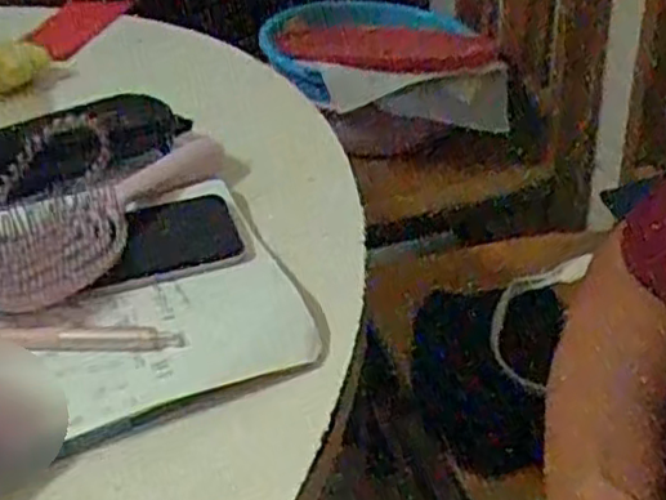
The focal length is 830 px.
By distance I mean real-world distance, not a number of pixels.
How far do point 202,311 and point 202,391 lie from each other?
56 millimetres

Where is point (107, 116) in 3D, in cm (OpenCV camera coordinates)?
(-15.3, -9.0, 56.0)

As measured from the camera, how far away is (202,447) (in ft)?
1.272

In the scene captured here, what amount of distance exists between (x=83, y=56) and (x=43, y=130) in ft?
0.896

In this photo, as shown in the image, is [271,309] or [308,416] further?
[271,309]

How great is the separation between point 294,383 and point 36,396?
0.413ft

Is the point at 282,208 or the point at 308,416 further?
the point at 282,208

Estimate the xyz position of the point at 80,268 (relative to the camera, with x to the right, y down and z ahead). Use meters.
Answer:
(-0.140, 0.010, 0.457)

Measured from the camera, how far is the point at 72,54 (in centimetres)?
77.4

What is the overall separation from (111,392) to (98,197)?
14.7 centimetres

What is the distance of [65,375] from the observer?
0.411 m

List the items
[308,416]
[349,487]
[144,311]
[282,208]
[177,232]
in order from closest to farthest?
1. [349,487]
2. [308,416]
3. [144,311]
4. [177,232]
5. [282,208]

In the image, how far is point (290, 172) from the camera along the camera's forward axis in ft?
1.937

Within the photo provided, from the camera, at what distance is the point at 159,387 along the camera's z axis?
0.406 meters

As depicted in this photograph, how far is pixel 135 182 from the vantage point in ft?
1.763

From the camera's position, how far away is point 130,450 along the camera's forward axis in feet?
1.265

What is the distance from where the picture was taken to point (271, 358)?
424 millimetres

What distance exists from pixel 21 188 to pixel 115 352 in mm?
178

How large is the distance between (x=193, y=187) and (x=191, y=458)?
0.705 ft

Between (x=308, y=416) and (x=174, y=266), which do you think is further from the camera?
(x=174, y=266)

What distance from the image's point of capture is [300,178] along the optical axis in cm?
58.5

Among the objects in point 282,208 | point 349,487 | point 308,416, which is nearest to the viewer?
point 349,487

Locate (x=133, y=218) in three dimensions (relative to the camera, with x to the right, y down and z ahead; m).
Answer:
(-0.121, -0.019, 0.501)
